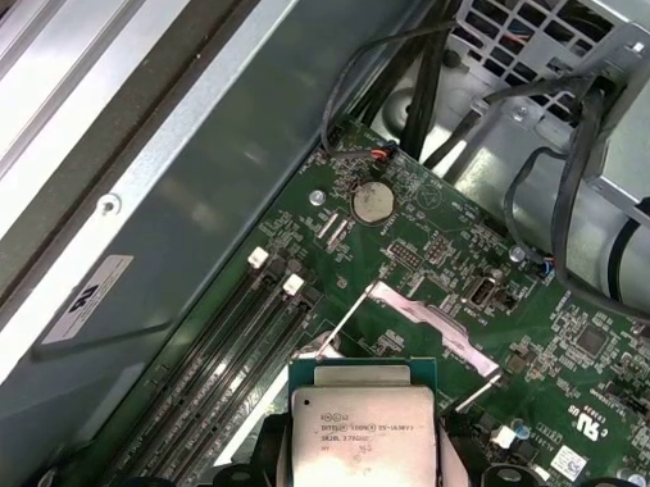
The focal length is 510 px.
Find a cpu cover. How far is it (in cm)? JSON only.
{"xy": [435, 318], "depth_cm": 24.3}
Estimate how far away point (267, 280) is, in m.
0.24
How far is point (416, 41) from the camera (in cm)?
27.3
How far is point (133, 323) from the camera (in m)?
0.19
